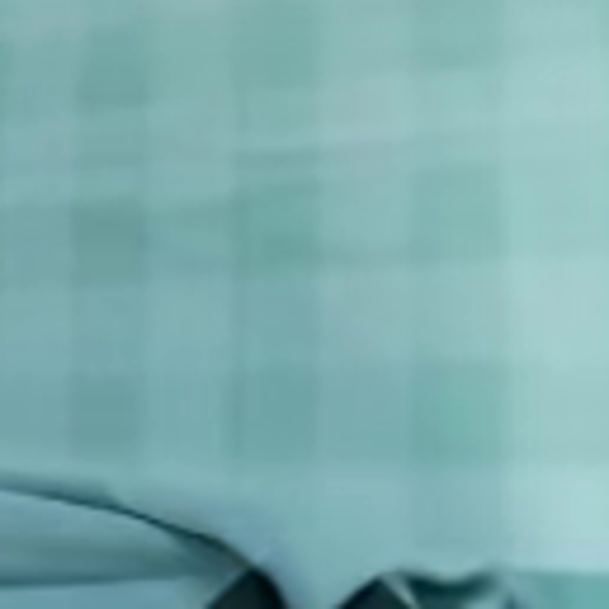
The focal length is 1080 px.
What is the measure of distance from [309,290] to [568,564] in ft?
0.497

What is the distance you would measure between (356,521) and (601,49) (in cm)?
21.0

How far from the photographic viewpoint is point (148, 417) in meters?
0.472

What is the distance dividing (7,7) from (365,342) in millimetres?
245

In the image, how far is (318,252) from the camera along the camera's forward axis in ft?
1.494

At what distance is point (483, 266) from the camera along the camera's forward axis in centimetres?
43.3

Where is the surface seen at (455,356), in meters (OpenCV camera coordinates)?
(0.060, 0.021, 0.432)

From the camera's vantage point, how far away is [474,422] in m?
0.426

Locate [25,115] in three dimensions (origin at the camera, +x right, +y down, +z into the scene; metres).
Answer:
(-0.131, -0.088, 0.512)

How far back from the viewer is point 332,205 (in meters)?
0.455

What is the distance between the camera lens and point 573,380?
416mm

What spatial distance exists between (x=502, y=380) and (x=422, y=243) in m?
0.065

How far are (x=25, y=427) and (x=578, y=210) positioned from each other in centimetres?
26.0

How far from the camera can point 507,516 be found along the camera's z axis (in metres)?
0.416

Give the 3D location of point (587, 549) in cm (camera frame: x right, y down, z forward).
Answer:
(10.7, 9.3, 40.4)

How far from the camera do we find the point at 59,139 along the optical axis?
50.4 centimetres

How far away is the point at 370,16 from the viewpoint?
46.1 centimetres

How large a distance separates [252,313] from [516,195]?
120 mm
